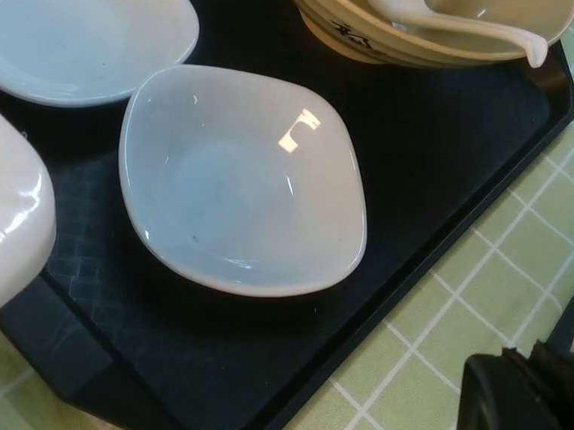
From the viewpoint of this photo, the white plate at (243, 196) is 0.352 metres away.
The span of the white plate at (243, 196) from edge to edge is 0.124 metres.
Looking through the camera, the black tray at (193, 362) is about 0.308 metres away.
